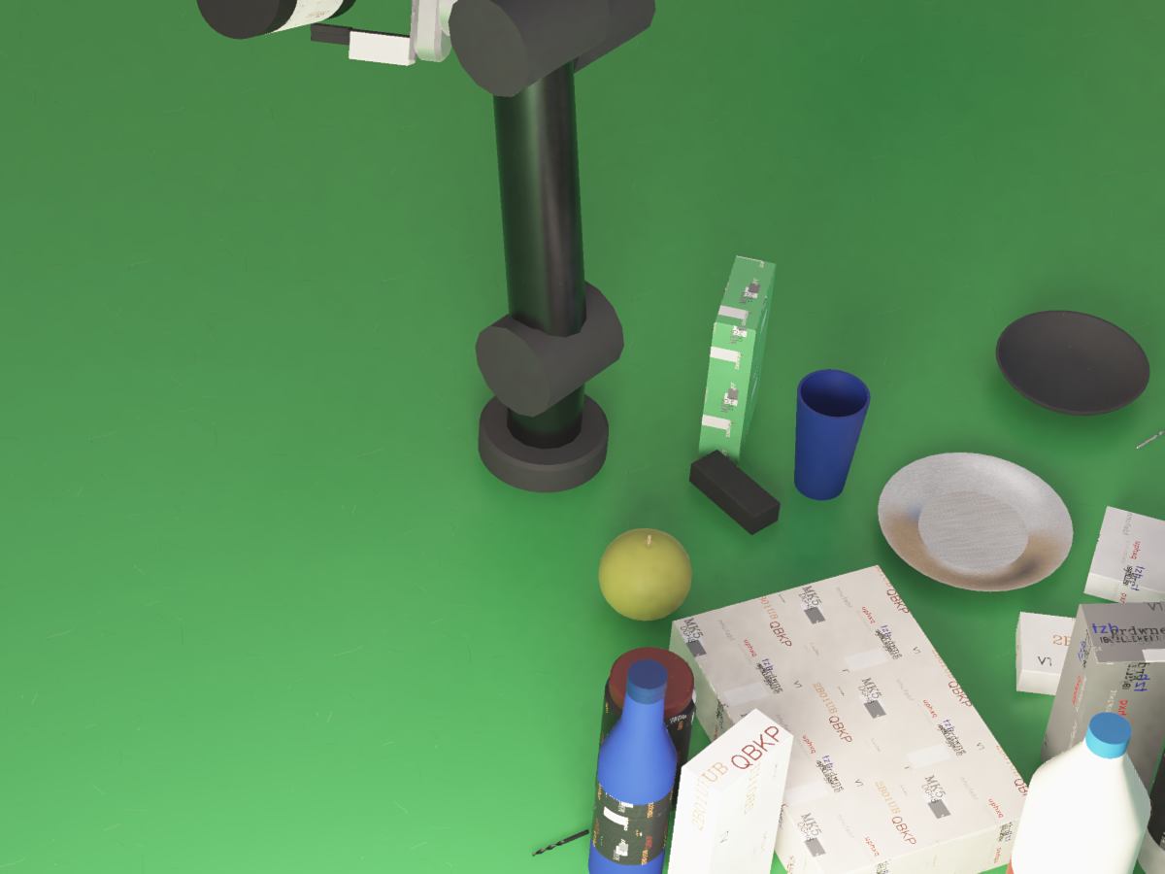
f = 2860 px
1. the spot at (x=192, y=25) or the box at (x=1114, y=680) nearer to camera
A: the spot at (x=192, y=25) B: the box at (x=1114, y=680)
B: the box at (x=1114, y=680)
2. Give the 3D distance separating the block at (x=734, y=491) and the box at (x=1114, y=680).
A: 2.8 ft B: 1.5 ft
B: 1.5 ft
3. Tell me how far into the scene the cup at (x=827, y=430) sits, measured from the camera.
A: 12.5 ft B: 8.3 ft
B: 8.3 ft
